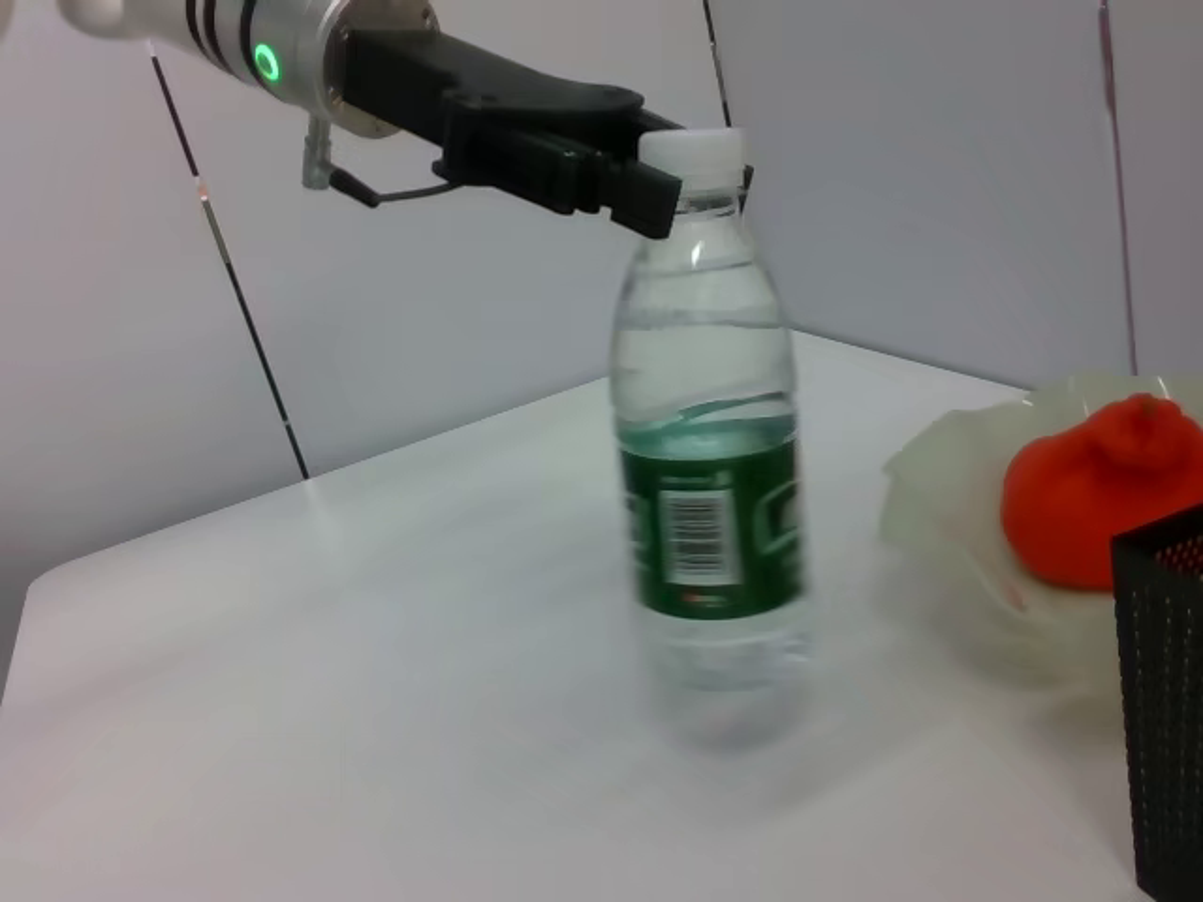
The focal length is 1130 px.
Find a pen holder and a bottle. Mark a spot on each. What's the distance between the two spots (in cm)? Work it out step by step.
Pen holder: pixel (1155, 559), depth: about 27.4 cm
Bottle: pixel (703, 357), depth: about 39.2 cm
Gap across the image: about 11.4 cm
Depth gap = 39.2 - 27.4 = 11.8 cm
Straight-line distance = sqrt(gap across the image^2 + depth gap^2) = sqrt(11.4^2 + 11.8^2) = 16.4 cm
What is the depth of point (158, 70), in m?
0.744
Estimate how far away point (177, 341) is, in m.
0.789
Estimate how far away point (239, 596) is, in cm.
66.6
